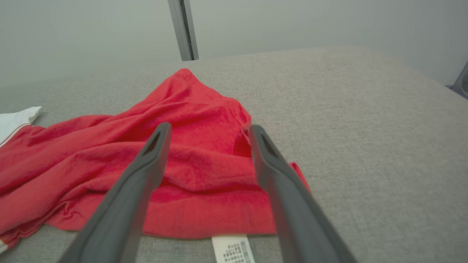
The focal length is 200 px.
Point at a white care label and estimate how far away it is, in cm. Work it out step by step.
Position in the image: (234, 255)
Edge pixels: (215, 253), (250, 250)
Span in pixels = sqrt((250 - 215)^2 + (253 - 250)^2) = 35 px
Real span ≈ 2.5 cm
Depth = focal length * real span / span in pixels = 200 * 2.5 / 35 = 14.3 cm
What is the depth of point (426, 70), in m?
0.67
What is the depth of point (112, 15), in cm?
62.4
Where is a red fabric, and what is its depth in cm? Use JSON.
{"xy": [39, 182], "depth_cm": 16.7}
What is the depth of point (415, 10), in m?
0.56
